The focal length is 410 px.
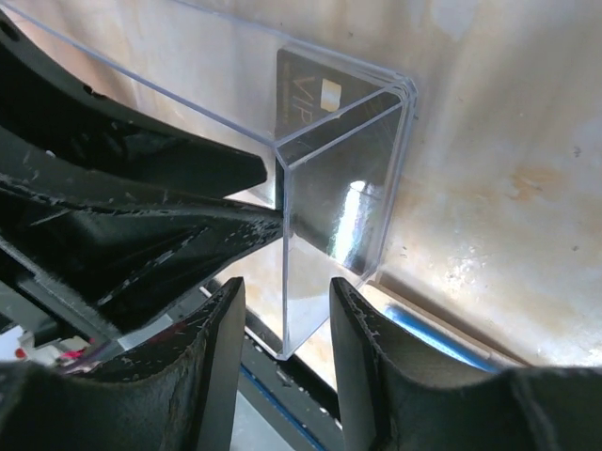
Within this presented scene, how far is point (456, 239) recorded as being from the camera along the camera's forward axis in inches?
5.86

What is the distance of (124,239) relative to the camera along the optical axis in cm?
14.5

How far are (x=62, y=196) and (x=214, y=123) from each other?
0.119 metres

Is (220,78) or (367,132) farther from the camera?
(220,78)

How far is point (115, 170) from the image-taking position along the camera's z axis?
170 mm

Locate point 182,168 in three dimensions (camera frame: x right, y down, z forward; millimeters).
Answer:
(-52, -25, 179)

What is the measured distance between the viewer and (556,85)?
10.4 cm

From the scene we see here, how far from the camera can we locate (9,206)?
0.373ft

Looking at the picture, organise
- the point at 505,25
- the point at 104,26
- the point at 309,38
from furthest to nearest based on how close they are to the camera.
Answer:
the point at 104,26
the point at 309,38
the point at 505,25

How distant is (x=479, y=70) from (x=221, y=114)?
5.33 inches

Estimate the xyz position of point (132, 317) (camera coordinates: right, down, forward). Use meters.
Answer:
(-0.066, 0.036, 0.158)

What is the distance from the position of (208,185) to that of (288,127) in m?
0.046

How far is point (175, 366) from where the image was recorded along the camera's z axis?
2.78 inches

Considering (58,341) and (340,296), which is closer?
(340,296)

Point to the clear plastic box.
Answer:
(333, 207)

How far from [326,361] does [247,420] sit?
24.8 cm

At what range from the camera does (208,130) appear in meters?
0.229

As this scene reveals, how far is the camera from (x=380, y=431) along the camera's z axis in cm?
6.3
